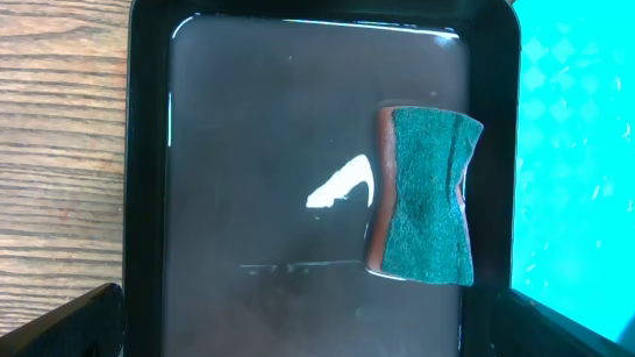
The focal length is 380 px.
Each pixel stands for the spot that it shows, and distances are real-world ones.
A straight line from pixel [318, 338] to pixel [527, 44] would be 0.212 m long.
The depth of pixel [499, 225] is 0.195 m.
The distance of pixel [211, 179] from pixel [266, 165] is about 0.032 m.
